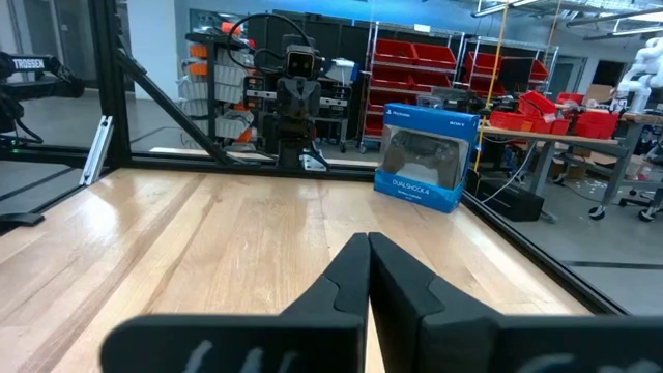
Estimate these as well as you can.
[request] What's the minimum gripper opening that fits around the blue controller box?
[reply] 17.1 centimeters.
